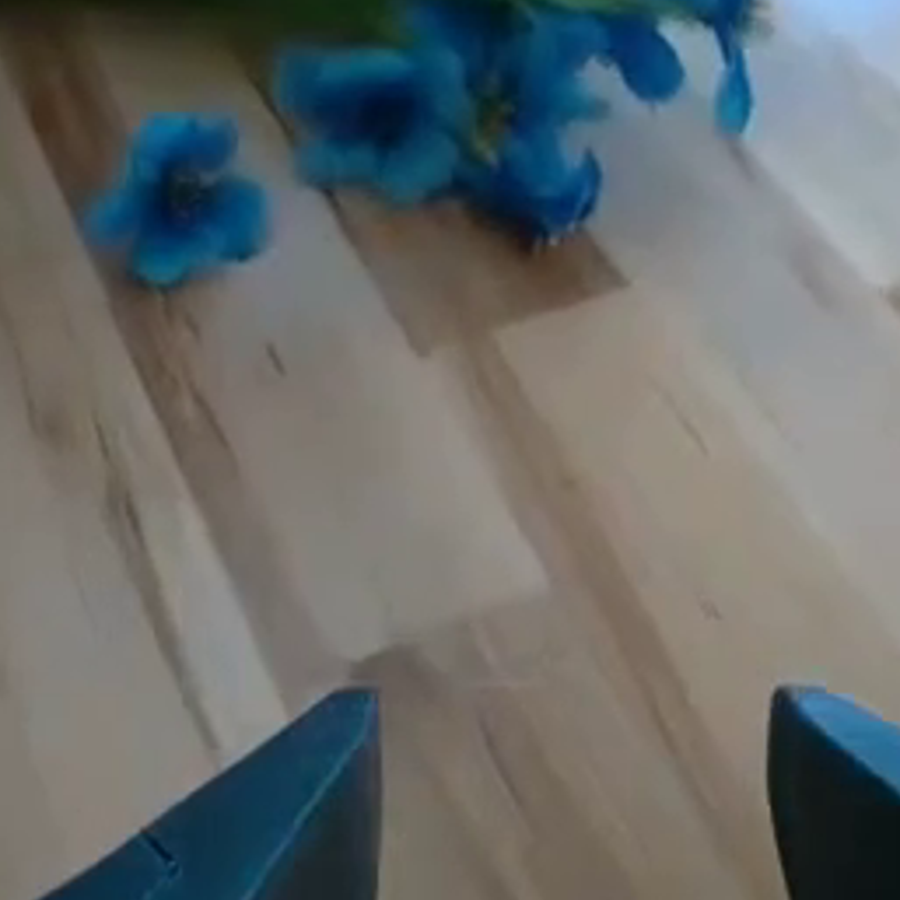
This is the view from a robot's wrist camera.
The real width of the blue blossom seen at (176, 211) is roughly 3cm.
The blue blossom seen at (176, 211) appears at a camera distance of 21cm.
